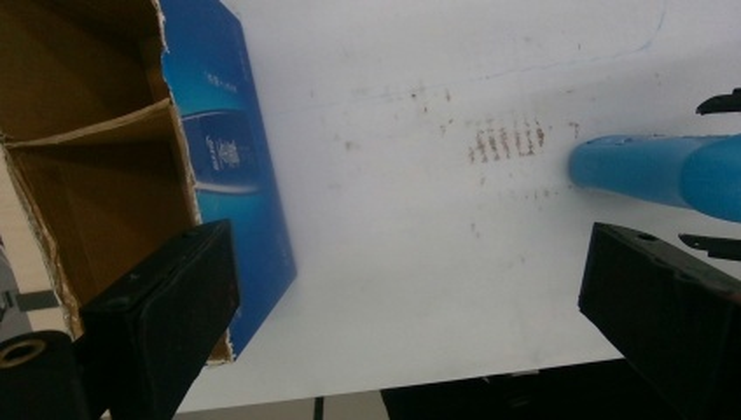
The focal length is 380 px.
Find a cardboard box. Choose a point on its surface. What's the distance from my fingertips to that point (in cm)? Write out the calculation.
Where the fingertips would meet: pixel (403, 235), depth ~ 11.4 cm
Cardboard box: pixel (184, 154), depth ~ 20.4 cm
Ahead = object depth - fingertip depth = 20.4 - 11.4 = 9.0 cm
Right of the fingertips ~ -11.0 cm
Down from the fingertips ~ -3.7 cm
Distance = sqrt(ahead**2 + right**2 + down**2) = sqrt(9.0**2 + (-11.0)**2 + (-3.7)**2) = 14.7 cm
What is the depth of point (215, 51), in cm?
26.8
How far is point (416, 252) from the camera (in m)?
0.379
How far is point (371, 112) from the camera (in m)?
0.357
